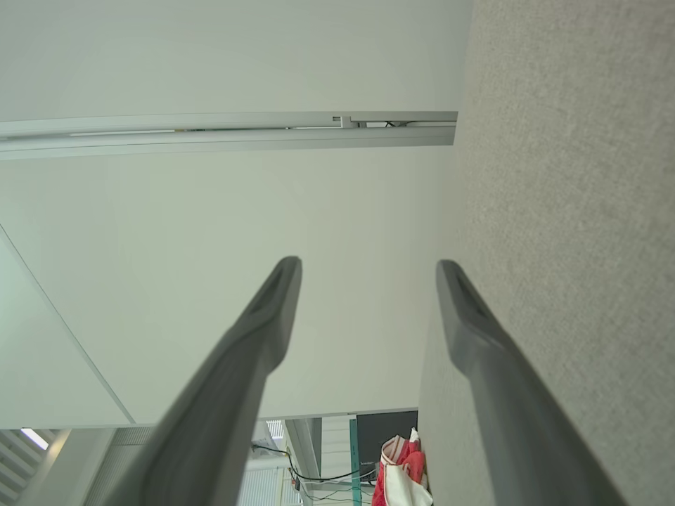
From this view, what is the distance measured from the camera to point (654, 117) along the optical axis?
4.40 inches

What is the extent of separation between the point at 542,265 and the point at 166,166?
0.711 metres

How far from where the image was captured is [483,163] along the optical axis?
0.268m

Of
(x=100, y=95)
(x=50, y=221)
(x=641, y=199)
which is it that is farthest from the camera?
(x=50, y=221)

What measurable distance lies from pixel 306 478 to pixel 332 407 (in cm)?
68.2

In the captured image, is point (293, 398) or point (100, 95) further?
point (293, 398)

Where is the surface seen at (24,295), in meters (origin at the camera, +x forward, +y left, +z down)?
(0.885, 0.762, 0.104)

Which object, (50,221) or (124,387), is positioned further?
(124,387)

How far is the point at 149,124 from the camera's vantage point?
0.661m

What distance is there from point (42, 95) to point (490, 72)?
75.4cm

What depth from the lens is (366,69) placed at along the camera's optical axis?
23.63 inches

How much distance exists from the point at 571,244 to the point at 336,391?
1113 mm

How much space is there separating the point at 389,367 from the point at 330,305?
0.340m

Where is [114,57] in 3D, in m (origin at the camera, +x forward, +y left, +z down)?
(0.594, 0.373, -0.328)

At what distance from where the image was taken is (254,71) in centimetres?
60.6

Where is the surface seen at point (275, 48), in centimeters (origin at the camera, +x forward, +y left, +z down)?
(58.4, 10.5, -34.6)

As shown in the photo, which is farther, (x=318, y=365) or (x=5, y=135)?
(x=318, y=365)

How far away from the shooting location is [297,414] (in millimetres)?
1245

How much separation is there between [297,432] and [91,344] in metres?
0.905

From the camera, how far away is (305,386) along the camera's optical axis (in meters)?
1.149

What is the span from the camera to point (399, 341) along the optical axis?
3.336ft

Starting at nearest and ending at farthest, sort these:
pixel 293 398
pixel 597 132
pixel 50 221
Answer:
pixel 597 132
pixel 50 221
pixel 293 398

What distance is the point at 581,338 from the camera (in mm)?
156
